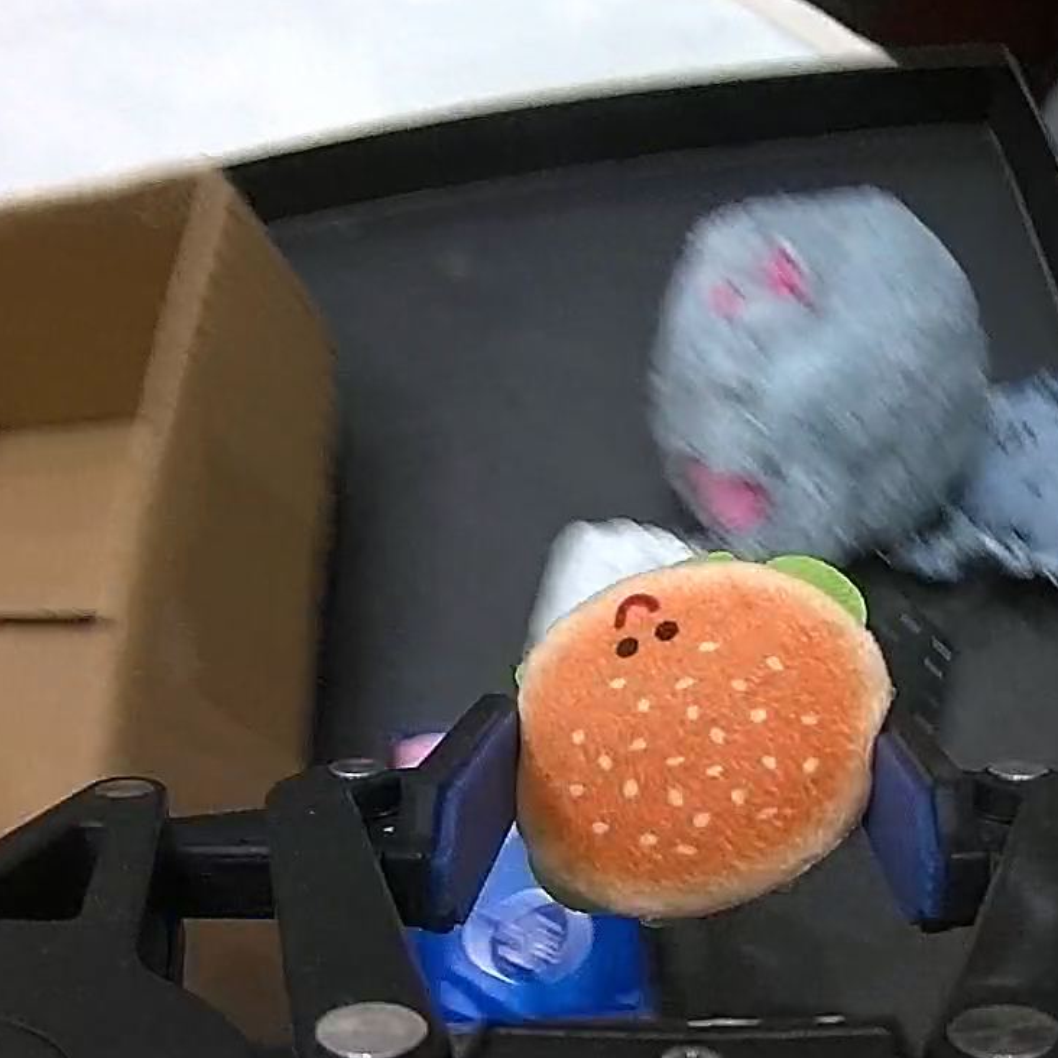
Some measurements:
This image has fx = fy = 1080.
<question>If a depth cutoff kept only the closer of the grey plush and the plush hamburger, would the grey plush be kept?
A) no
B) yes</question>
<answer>A</answer>
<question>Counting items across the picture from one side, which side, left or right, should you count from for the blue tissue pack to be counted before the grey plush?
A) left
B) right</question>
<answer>A</answer>
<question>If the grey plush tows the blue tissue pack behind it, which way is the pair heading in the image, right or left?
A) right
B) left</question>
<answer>A</answer>
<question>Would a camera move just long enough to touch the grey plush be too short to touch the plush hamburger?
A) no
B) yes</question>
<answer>A</answer>
